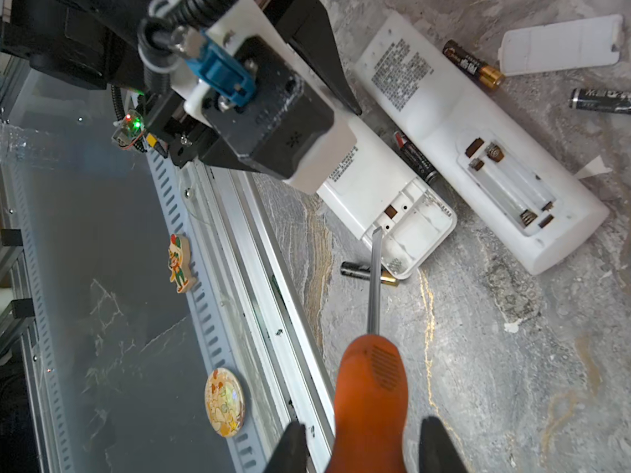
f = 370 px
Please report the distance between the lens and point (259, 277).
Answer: 345 millimeters
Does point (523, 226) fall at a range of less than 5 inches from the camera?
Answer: no
